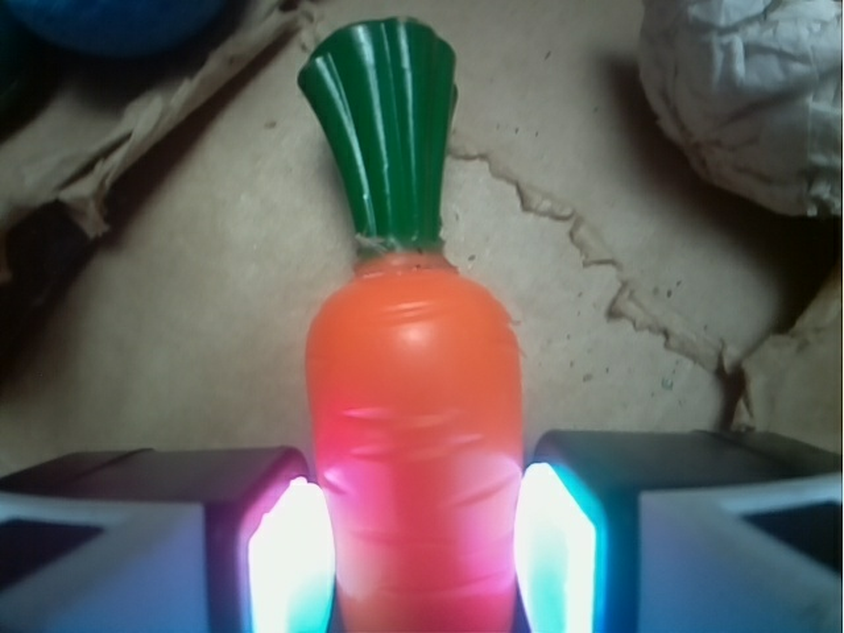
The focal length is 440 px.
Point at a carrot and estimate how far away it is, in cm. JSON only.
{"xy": [414, 379], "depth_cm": 5.5}
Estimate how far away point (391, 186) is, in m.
0.061
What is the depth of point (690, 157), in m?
0.070
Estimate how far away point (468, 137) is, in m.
0.076
